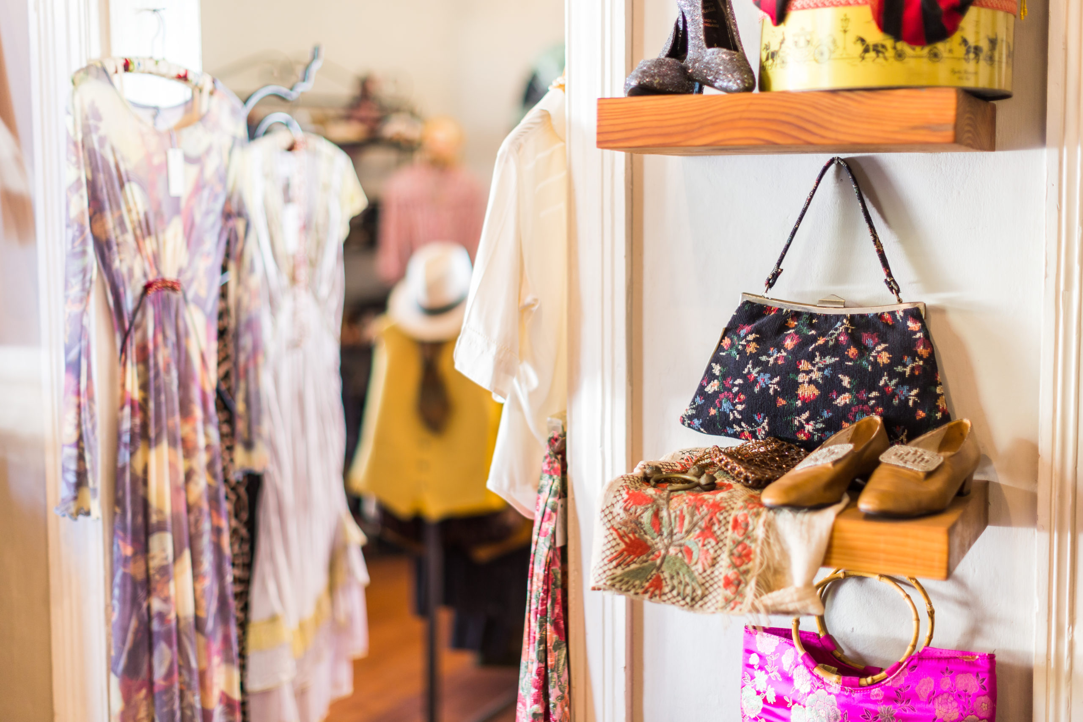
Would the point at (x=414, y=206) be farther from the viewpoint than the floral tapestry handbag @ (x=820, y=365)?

Yep.

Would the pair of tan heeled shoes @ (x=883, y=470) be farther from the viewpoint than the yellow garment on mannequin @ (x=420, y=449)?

Nope.

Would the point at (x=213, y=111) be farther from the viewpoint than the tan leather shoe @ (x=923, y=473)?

Yep.

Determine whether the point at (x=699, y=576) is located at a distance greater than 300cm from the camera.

Nope.

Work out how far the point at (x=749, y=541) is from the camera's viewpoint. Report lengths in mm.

Depth: 1387mm.

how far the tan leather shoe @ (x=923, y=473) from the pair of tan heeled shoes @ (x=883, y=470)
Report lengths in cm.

4.1cm or so.

